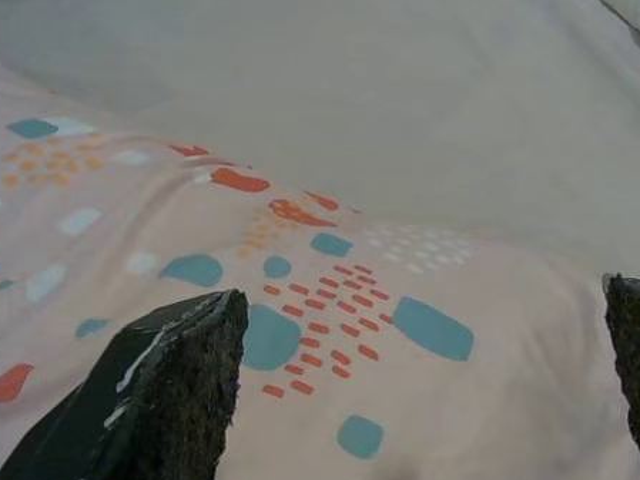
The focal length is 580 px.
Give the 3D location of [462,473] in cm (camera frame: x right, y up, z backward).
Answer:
(5.6, -9.2, -22.2)

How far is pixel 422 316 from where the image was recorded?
257mm

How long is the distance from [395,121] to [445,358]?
0.368m

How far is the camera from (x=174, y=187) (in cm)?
31.1

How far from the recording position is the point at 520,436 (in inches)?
9.47

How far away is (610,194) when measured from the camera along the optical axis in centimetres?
47.6

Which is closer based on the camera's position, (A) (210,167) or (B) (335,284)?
(B) (335,284)

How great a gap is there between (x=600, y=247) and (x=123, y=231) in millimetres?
353

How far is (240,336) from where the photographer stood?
0.110m

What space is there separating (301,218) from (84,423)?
23.9 centimetres

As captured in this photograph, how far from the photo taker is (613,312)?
103 mm

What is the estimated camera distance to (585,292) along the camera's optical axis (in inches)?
12.21

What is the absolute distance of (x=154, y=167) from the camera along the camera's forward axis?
0.327 m

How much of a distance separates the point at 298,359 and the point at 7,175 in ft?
0.671

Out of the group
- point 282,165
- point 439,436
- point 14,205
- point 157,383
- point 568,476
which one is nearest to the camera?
point 157,383

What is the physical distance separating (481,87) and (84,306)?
471 millimetres

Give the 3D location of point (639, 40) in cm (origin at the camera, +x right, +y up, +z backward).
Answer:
(35.2, 22.1, -60.9)

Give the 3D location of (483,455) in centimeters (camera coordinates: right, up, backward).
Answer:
(6.7, -8.7, -22.9)

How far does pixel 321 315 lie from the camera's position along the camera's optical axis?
9.83 inches

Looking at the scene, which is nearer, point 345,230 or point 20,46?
point 345,230

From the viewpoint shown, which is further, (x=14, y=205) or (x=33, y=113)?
(x=33, y=113)

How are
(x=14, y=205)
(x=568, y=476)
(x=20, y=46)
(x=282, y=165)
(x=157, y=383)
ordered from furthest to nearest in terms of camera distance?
(x=20, y=46) > (x=282, y=165) > (x=14, y=205) > (x=568, y=476) > (x=157, y=383)

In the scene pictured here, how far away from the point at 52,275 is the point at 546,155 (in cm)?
41.9
